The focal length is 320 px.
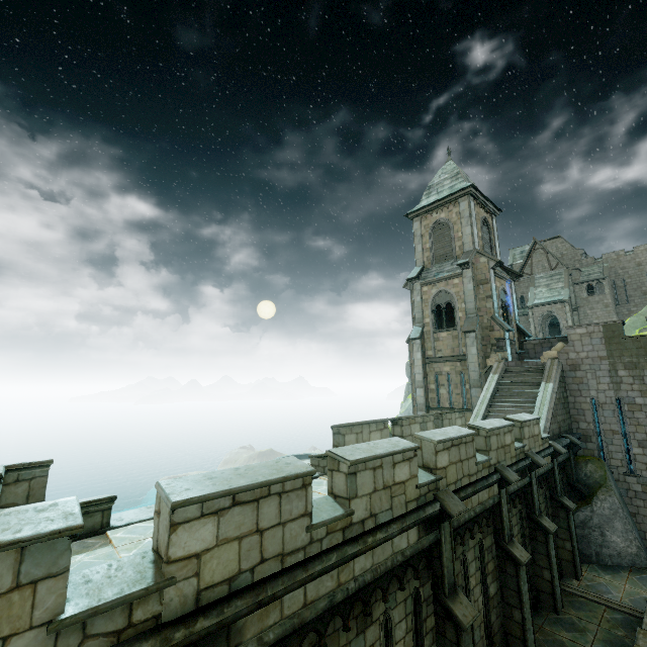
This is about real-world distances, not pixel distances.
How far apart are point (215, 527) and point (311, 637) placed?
2730 mm

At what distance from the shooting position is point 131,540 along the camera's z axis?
18.3 ft

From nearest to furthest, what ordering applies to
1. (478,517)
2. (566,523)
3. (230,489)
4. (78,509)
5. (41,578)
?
(41,578), (78,509), (230,489), (478,517), (566,523)

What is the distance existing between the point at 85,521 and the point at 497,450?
10.5 m

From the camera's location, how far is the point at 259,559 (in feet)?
14.4

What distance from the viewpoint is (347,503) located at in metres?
5.66

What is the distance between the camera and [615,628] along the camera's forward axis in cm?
980

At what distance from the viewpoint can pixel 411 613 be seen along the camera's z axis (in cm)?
659

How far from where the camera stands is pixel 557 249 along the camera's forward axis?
176 feet

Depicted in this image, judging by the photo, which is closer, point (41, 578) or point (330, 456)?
point (41, 578)

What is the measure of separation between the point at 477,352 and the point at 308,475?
63.2ft

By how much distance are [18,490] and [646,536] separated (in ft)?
74.2

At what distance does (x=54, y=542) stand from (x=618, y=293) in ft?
192

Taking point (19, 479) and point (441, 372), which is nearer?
point (19, 479)

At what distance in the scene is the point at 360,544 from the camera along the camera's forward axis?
5.46m

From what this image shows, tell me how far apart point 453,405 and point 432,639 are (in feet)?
56.2

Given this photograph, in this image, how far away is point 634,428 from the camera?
15414 mm

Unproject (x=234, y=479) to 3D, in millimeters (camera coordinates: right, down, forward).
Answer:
(-1243, 2171, 4496)

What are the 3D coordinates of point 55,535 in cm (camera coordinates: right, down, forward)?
(-254, 201, 306)

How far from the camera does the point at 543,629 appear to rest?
9.79 metres

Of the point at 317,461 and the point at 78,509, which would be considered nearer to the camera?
the point at 78,509

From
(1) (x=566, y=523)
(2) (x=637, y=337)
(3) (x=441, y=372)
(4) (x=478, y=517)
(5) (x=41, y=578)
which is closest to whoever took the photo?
(5) (x=41, y=578)

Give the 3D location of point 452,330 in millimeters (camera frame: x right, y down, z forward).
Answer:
(9289, 474, 23312)
